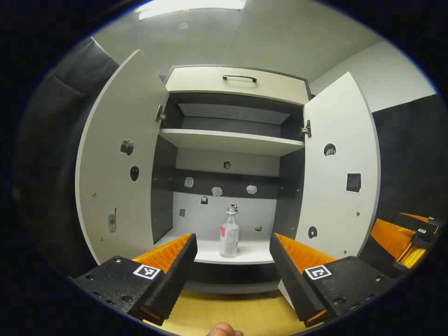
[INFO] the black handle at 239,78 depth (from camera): 0.432 metres
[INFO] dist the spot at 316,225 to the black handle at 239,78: 0.573 metres
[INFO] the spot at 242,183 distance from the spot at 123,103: 0.576 metres
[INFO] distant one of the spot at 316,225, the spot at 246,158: the spot at 246,158
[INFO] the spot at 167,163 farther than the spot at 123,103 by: 0.354 metres
